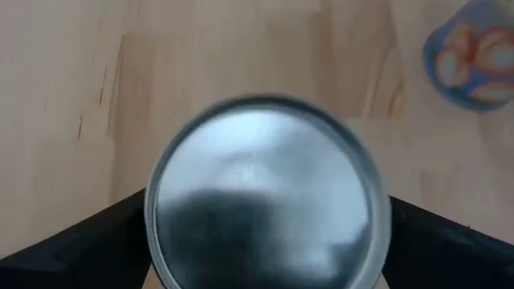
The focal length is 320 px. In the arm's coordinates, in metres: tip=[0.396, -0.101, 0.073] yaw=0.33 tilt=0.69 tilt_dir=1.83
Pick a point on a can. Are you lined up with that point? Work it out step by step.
Can: pixel (268, 205)
Going straight down, the gripper lands at: (268, 206)
Offset right in the picture ≈ -0.002 m
Offset up in the picture ≈ -0.003 m
Picture right, in the arm's axes = (cos(yaw), sin(yaw)) = (cos(0.33), sin(0.33)) = (0.946, 0.324)
Picture up, in the arm's axes = (-sin(yaw), cos(yaw)) = (-0.324, 0.946)
Move = offset right × picture right + offset up × picture up = -0.002 × (0.946, 0.324) + (-0.003) × (-0.324, 0.946) = (-0.001, -0.003) m
New position = tip + move = (0.396, -0.101) + (-0.001, -0.003) = (0.395, -0.104) m
Distance to move = √((-0.001)² + (-0.003)²) = 0.003 m
Lined up (within 0.02 m)? 0.003 < 0.02, so yes
